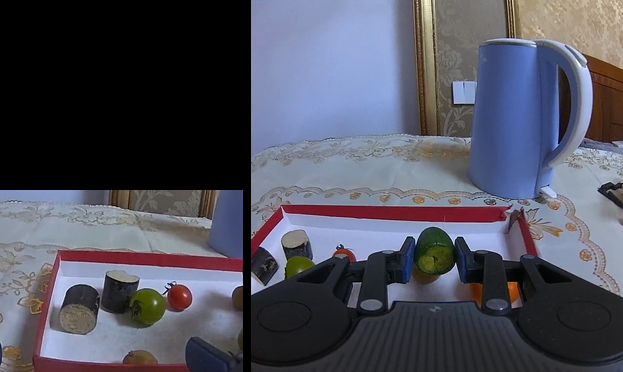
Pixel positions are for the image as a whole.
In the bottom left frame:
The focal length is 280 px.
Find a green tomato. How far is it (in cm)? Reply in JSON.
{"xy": [148, 306], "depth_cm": 25.4}
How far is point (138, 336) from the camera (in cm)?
25.1
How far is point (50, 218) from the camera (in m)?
0.58
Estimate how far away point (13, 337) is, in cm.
23.7
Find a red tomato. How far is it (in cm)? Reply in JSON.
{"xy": [179, 296], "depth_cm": 28.7}
